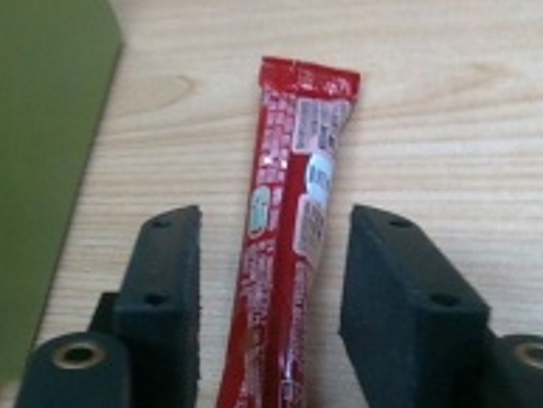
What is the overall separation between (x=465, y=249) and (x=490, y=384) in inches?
2.97

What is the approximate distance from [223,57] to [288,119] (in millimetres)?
49

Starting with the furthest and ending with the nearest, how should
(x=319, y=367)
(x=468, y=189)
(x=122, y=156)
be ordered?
(x=122, y=156), (x=468, y=189), (x=319, y=367)

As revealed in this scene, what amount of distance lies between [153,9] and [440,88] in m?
0.10

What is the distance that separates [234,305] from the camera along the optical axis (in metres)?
0.12

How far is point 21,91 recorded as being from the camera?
0.465ft

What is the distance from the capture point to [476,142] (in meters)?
0.16

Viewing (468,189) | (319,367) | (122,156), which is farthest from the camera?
(122,156)

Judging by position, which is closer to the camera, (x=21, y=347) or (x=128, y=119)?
(x=21, y=347)

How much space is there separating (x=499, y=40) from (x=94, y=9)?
11.6 cm

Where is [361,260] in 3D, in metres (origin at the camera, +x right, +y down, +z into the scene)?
(0.014, 0.009, 0.096)

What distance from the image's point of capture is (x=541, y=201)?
147 millimetres

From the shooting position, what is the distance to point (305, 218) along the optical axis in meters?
0.13

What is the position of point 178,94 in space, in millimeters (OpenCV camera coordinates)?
(-29, -33, 187)

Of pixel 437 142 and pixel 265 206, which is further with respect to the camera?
pixel 437 142

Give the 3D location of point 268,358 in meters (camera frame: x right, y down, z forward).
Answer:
(-0.001, 0.025, 0.099)

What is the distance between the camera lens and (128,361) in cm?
6.9

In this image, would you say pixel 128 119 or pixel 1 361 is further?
pixel 128 119

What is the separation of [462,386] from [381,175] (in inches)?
3.42

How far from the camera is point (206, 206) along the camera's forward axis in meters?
0.16

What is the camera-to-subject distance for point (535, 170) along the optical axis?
15.2 cm

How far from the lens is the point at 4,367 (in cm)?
13.0

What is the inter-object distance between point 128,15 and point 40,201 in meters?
0.09
